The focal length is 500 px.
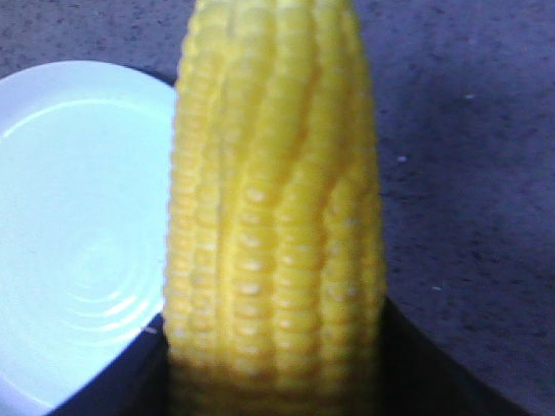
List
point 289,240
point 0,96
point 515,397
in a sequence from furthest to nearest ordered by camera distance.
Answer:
1. point 0,96
2. point 515,397
3. point 289,240

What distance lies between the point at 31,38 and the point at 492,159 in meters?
0.239

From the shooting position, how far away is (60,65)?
23.8cm

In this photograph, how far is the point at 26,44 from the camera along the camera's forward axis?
0.266 m

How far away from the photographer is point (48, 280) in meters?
0.248

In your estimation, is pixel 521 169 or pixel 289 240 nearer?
pixel 289 240

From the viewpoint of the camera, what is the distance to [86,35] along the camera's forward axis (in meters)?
0.261

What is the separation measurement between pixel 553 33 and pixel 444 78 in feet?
0.164

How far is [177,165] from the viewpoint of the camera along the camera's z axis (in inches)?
3.87

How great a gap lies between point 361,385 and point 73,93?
0.700ft

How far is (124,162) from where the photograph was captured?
0.244 metres

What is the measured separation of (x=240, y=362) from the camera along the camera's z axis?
0.087 m

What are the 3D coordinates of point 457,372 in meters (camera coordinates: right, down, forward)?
(0.030, 0.027, 0.084)

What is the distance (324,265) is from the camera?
90 millimetres

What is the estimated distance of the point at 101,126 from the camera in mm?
245

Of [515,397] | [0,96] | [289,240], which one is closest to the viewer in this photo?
[289,240]

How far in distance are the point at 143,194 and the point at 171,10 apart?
0.096 metres

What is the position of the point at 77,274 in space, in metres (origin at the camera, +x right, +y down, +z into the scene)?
(-0.098, 0.032, 0.245)

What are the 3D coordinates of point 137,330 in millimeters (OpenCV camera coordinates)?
(-66, 58, 238)

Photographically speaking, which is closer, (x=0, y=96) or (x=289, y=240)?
(x=289, y=240)

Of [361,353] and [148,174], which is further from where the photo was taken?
[148,174]

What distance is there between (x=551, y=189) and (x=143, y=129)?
187 millimetres

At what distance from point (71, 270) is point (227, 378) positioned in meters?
0.184
